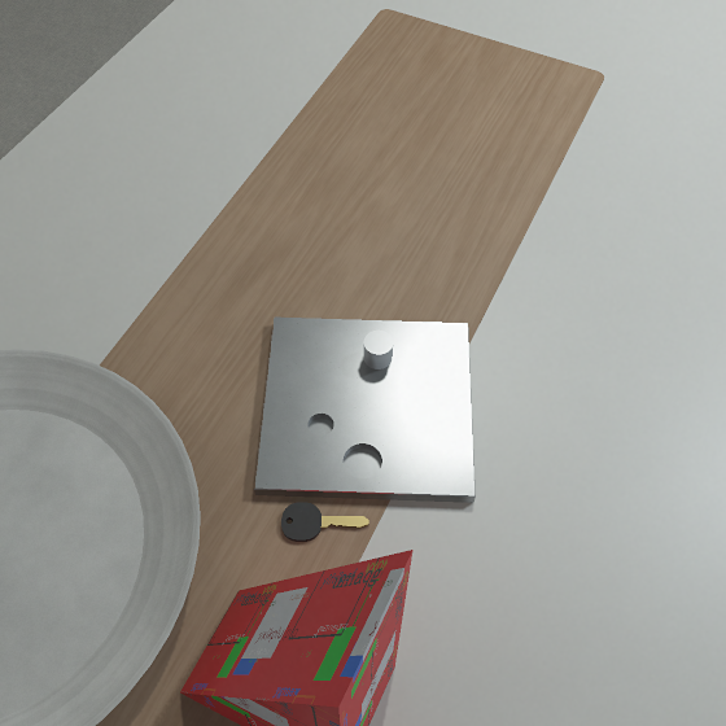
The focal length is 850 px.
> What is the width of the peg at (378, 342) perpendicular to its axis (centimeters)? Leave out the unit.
2
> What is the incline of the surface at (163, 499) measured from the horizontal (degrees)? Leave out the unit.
26
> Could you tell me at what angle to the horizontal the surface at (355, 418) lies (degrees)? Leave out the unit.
0
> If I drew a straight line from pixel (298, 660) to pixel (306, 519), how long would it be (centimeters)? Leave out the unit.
16
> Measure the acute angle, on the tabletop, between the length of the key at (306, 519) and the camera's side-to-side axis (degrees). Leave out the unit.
1
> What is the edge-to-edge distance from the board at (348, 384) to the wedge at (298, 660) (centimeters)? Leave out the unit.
6
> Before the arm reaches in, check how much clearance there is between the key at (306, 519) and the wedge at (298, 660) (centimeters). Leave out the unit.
4
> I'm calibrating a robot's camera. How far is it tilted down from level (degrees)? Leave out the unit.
56
